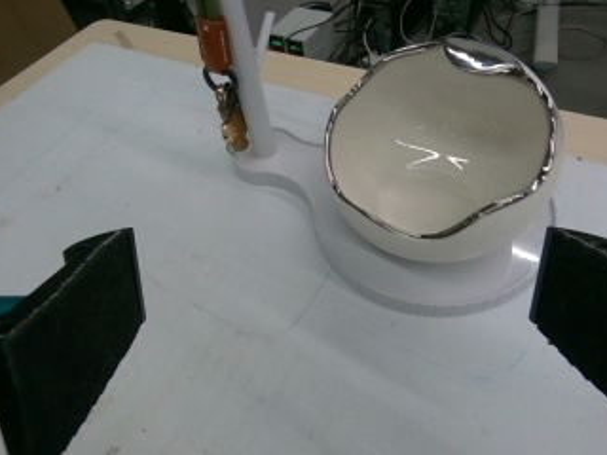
The segment joining the spot at pixel (139, 399) and the orange tag at (213, 36) has a length of 23.3cm.
Of the spot at pixel (262, 209) and the spot at pixel (251, 46), the lower depth value goes to the spot at pixel (251, 46).
Measured from the camera, the orange tag at (213, 36) is 25.8cm away.
Seen from the camera, the white stand at (422, 285) lies at a depth of 26.4cm.
